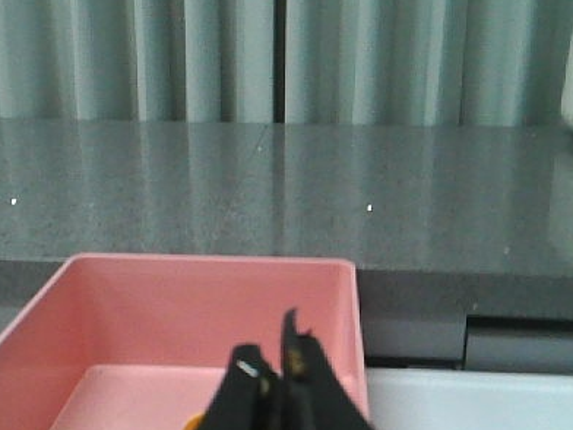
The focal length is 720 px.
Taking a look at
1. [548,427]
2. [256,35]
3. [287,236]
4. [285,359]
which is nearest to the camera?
[285,359]

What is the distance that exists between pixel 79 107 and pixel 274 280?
0.74m

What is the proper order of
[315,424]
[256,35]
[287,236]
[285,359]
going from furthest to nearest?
[256,35] > [287,236] > [285,359] > [315,424]

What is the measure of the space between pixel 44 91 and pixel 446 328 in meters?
0.89

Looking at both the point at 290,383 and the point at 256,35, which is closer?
the point at 290,383

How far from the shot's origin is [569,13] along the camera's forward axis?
3.753ft

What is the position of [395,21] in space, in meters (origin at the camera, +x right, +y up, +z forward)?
(0.177, 0.315, 1.172)

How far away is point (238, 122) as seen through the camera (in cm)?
122.5

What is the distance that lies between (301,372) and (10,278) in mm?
576

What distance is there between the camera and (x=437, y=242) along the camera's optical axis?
26.35 inches

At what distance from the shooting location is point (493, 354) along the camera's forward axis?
0.63 meters

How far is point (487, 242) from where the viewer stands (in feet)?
2.20

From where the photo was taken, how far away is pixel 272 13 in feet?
3.79

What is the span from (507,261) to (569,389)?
11.5cm

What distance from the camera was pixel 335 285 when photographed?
1.950 feet

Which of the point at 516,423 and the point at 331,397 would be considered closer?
the point at 331,397

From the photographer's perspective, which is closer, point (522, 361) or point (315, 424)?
point (315, 424)

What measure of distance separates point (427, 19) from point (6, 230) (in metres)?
0.76

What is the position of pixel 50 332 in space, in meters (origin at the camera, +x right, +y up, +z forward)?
(-0.180, -0.089, 0.546)

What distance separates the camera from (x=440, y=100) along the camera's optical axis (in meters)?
1.18

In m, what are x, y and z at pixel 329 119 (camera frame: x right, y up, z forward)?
(0.074, 0.165, 1.236)

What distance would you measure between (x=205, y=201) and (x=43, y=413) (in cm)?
31.4

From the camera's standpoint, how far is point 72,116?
124.9 cm
